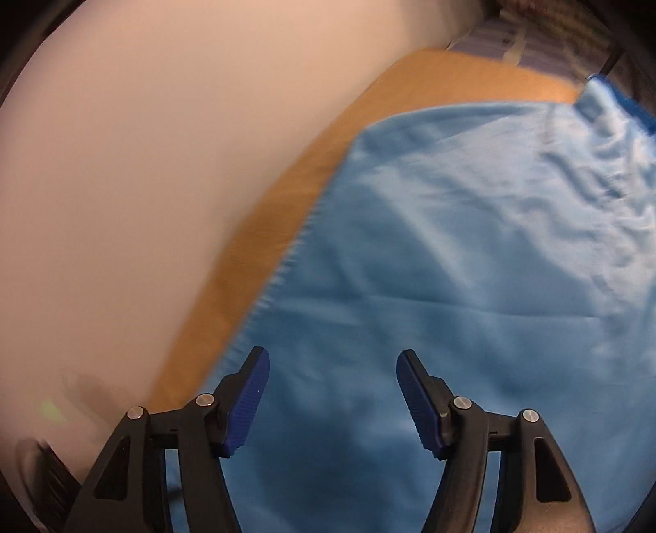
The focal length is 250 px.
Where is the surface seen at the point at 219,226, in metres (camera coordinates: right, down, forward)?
(-0.117, -0.056, 0.246)

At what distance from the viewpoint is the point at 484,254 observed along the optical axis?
135 mm

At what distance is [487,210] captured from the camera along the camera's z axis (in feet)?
0.47

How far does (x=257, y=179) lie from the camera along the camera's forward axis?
0.827ft

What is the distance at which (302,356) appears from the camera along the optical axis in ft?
0.55

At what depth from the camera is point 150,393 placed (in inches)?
8.91

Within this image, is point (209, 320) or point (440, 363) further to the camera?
point (209, 320)

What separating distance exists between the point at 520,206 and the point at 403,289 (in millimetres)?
103

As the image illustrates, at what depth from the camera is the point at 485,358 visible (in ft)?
0.38

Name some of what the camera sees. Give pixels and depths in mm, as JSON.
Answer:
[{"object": "blue garment", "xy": [471, 287], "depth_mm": 135}, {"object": "tan blanket", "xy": [279, 230], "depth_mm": 221}]

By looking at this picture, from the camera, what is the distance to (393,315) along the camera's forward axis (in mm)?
153

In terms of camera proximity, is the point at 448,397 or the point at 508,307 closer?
the point at 448,397

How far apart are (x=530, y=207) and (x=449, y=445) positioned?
0.514 feet

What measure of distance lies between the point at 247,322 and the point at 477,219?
0.627 ft

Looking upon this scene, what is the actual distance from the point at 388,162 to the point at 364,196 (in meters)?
0.04

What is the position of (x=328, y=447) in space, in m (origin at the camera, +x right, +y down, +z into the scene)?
(-0.001, 0.107, 0.134)

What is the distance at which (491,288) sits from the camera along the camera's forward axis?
0.417ft

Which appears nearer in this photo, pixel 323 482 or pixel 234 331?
pixel 323 482
